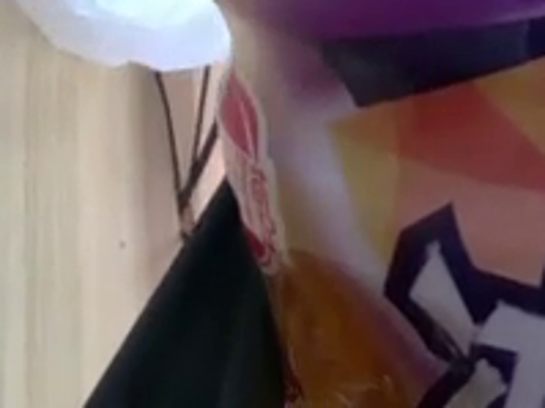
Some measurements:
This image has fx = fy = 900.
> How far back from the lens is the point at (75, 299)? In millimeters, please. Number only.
318
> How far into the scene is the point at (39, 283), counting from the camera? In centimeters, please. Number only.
29.0
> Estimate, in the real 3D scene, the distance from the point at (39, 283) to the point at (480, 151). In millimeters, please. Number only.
244
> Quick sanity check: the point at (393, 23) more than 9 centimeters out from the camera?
No
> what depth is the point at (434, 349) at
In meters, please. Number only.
0.073
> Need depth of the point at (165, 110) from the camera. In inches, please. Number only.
19.9
